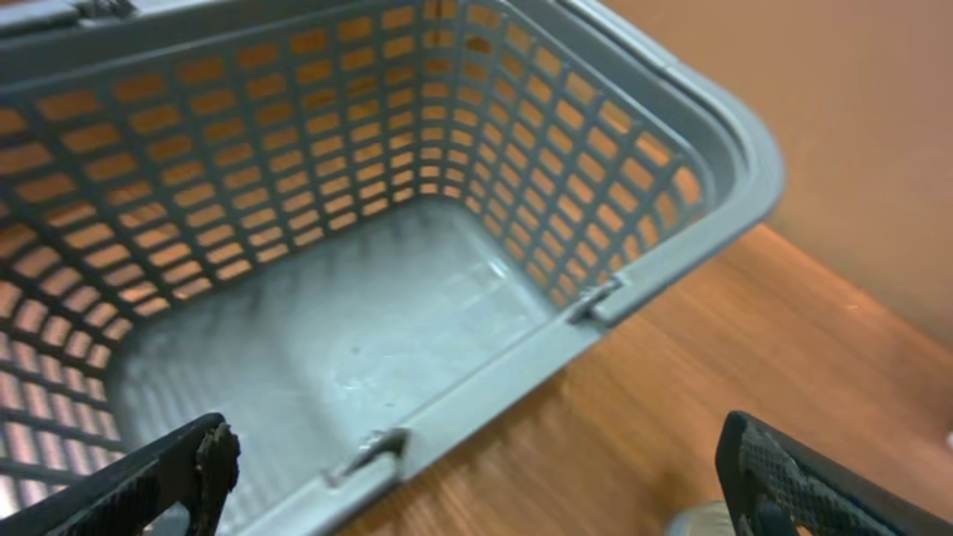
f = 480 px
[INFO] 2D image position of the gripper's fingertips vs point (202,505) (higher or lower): higher
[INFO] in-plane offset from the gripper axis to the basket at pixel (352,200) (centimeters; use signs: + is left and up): (+11.9, -7.2)
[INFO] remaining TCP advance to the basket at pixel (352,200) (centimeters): 37.2
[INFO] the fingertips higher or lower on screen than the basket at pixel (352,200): lower
